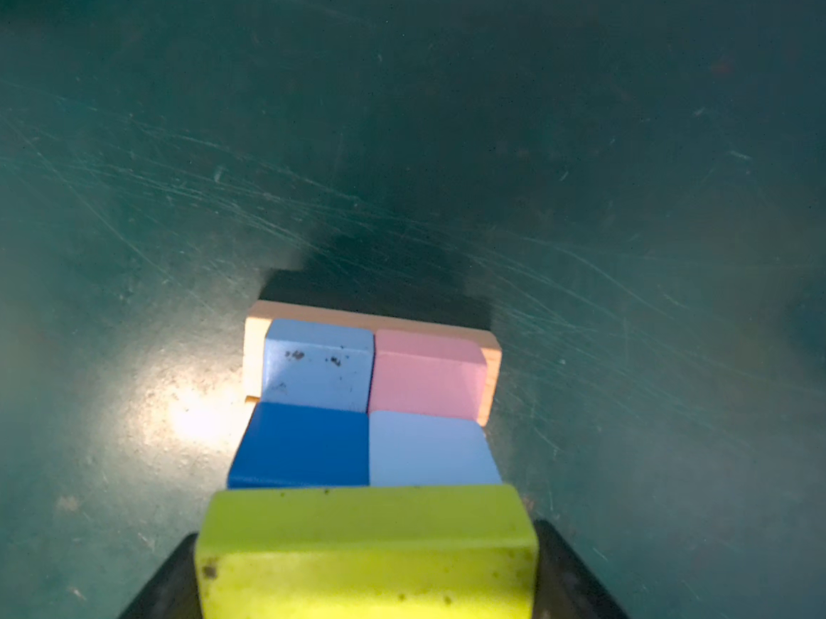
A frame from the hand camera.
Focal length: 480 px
Measured across, the light blue block seen at column 317, row 359 comes to 28 mm.
The physical length of the pink block seen at column 426, row 368 comes to roughly 29 mm.
The light blue block seen at column 317, row 359 and the yellow-green block seen at column 350, row 581 are 52 mm apart.
From where the picture was taken, the light blue block seen at column 317, row 359 is about 124 mm away.
